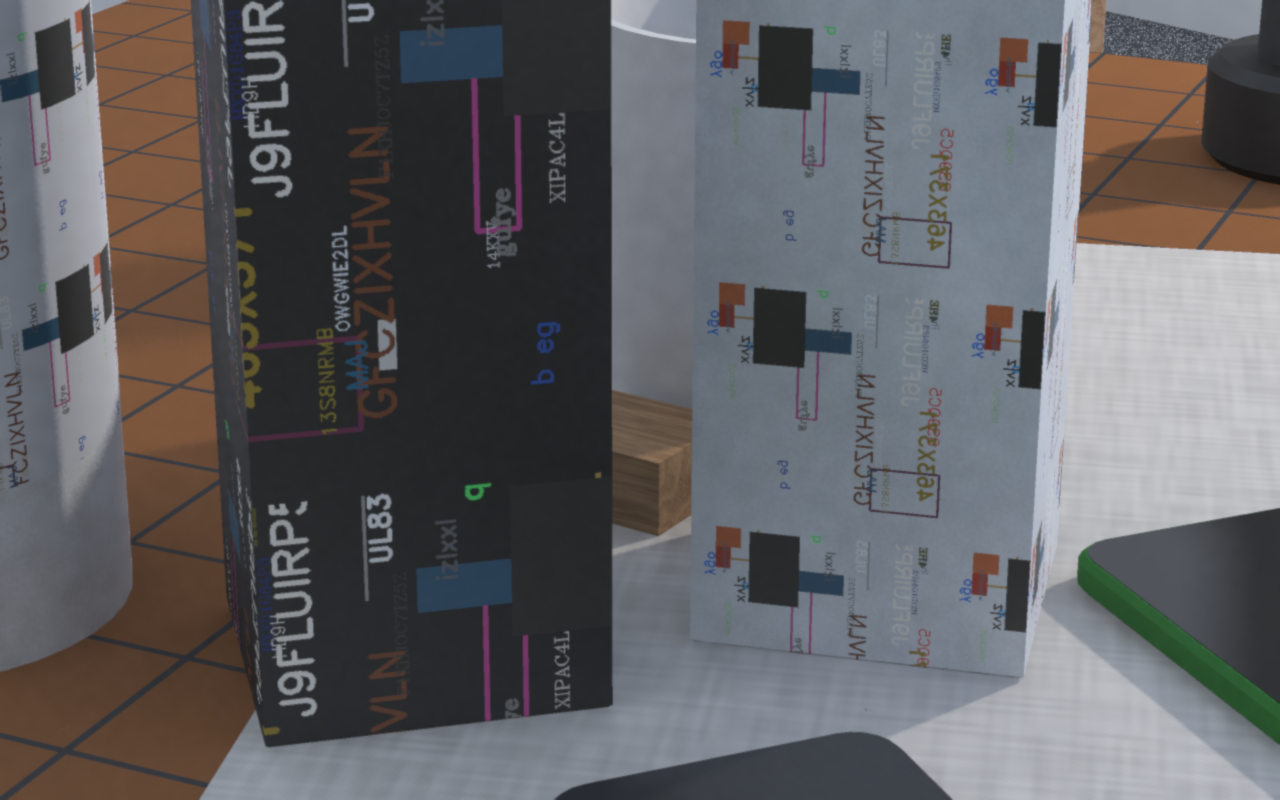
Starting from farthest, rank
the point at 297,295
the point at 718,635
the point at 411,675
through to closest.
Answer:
1. the point at 718,635
2. the point at 411,675
3. the point at 297,295

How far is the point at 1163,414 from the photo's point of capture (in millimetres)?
698

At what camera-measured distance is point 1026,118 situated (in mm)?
520

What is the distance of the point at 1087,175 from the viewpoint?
89.2 centimetres

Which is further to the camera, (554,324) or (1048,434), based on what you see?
(1048,434)

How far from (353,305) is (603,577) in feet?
0.25

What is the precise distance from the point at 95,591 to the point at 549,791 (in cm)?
12.2

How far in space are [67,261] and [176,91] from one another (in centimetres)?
44.0

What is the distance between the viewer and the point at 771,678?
56.4 centimetres

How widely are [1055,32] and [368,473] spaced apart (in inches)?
6.04

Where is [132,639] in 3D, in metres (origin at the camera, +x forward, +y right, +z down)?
(0.582, -0.108, 0.051)

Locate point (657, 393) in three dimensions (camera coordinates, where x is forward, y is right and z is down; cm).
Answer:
(66.0, 0.4, -0.2)

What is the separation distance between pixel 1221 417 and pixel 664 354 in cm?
14.8

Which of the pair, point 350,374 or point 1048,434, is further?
point 1048,434

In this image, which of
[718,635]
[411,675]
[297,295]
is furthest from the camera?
[718,635]

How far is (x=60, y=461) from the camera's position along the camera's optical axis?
0.56 meters

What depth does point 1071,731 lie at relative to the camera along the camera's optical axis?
54.3cm

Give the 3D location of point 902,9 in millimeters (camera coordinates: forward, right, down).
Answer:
(518, 50, -74)

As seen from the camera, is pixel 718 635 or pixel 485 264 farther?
pixel 718 635

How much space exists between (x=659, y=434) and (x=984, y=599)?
10.8 cm

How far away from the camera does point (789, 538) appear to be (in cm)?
56.4

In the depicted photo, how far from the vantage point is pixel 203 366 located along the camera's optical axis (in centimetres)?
73.1

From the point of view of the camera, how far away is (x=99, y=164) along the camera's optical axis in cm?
56.8
